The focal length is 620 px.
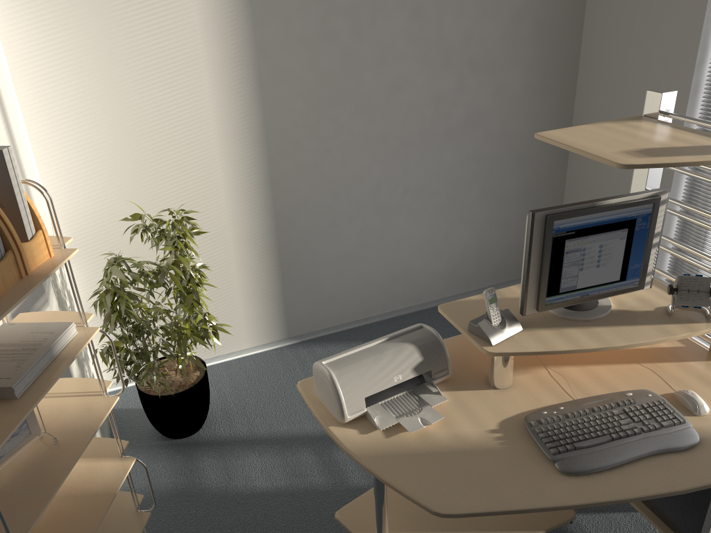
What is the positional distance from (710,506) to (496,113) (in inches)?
91.2

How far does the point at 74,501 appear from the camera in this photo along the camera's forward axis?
183 centimetres

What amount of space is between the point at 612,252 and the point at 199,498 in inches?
76.1

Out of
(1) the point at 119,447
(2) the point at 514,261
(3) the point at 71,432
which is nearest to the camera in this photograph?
(3) the point at 71,432

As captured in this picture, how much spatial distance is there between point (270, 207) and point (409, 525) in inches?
70.5

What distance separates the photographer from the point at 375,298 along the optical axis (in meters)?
3.79

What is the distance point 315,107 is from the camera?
10.3 feet

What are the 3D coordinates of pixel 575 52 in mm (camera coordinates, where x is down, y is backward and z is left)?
(-1260, -3622, -1293)

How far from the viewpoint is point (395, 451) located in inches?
71.5

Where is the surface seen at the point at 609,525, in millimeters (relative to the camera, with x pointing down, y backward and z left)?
(1019, -2418, -997)

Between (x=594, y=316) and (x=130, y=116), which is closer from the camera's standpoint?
(x=594, y=316)

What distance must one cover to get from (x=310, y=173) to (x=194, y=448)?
4.93ft

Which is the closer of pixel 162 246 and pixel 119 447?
pixel 119 447

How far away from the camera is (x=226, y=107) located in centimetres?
298

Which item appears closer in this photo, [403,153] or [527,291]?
[527,291]

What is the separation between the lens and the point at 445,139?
3525 mm

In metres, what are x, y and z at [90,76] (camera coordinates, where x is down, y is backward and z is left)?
(-0.83, -2.70, 1.16)

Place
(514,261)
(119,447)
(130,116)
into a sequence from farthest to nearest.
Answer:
(514,261) > (130,116) > (119,447)

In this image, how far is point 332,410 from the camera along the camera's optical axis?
1.94 metres

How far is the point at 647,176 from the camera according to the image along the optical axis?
2.29 m

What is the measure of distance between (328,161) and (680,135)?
5.85 ft

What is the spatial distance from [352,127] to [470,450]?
1980mm

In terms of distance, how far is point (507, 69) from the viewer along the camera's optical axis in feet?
11.5
